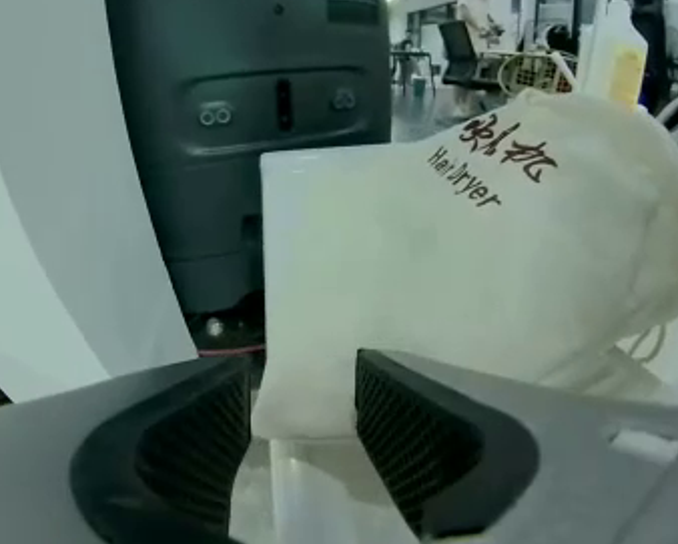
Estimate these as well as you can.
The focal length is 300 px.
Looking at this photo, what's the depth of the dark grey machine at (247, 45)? Approx. 35.3 centimetres
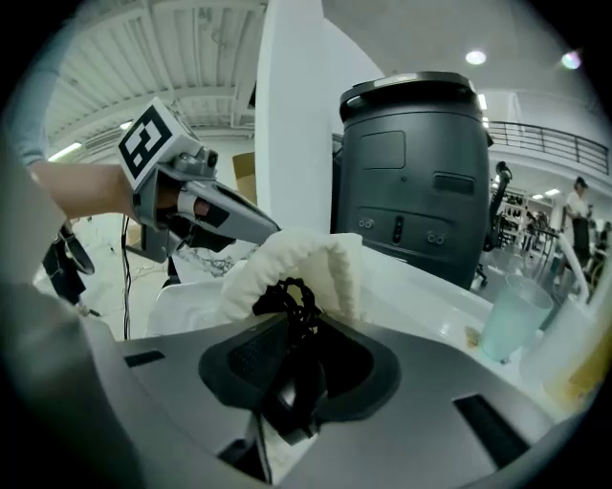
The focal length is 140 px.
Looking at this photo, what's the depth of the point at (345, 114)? Approx. 43.3 centimetres
